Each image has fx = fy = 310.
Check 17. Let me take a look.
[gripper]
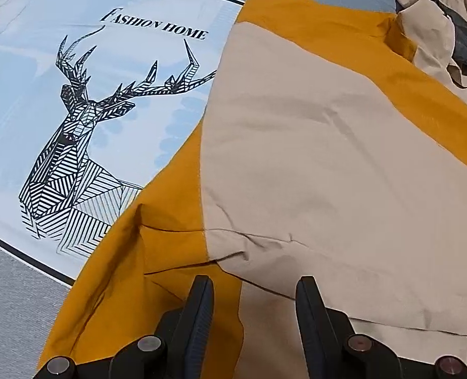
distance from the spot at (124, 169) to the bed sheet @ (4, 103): 166 millimeters.
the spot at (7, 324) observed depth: 164 millimeters.
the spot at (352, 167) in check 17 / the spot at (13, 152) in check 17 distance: 273 millimeters.
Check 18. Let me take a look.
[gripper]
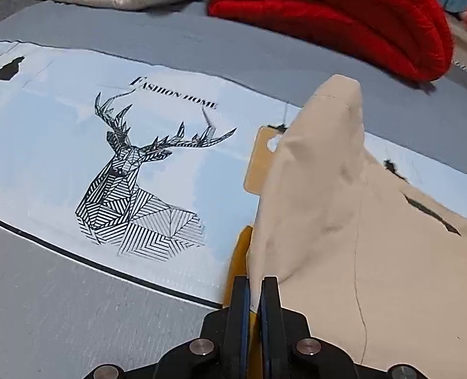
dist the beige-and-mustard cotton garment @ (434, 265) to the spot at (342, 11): 544 millimeters.
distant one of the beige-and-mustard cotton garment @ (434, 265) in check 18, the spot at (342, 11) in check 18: The spot at (342, 11) in check 18.
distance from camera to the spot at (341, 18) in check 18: 545 millimeters.
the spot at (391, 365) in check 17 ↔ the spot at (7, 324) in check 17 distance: 234 millimeters.
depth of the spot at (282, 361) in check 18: 67 millimeters.
